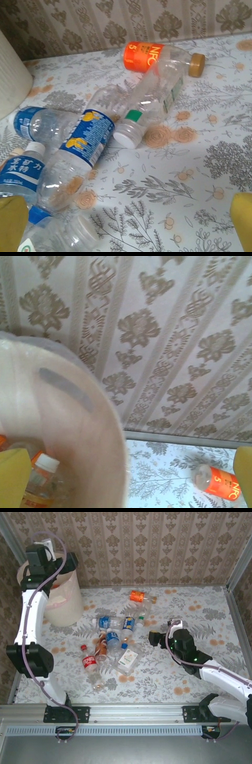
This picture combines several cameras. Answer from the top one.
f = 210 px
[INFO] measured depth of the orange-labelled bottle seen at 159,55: 37.0 centimetres
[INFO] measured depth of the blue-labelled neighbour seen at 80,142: 28.6 centimetres
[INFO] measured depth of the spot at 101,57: 53.2 centimetres
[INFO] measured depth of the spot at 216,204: 23.8 centimetres
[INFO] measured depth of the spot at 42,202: 25.9 centimetres
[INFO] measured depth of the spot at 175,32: 49.7 centimetres
